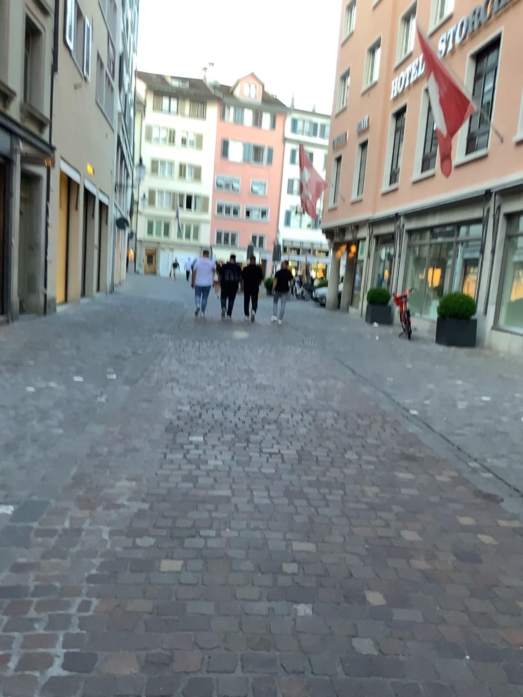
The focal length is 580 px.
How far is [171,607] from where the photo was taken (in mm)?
2107

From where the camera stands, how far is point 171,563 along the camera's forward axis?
242 centimetres

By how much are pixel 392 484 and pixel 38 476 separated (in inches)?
83.5

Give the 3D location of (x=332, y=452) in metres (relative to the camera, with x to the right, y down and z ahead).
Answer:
(0.51, 0.80, 4.15)

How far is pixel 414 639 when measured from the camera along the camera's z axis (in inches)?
79.0

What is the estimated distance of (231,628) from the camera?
2.00 metres

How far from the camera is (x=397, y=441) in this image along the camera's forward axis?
181 inches

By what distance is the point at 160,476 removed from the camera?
3449 millimetres

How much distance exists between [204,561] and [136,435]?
75.6 inches

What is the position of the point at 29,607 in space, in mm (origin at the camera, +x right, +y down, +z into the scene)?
(-819, 947, 2059)

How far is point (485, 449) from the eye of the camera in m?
4.50

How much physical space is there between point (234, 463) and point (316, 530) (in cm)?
104

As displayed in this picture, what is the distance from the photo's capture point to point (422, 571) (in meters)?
2.47

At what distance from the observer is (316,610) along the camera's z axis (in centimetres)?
214

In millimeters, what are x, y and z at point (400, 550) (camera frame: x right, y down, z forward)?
(645, 964, 2668)

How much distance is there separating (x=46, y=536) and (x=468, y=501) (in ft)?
7.61
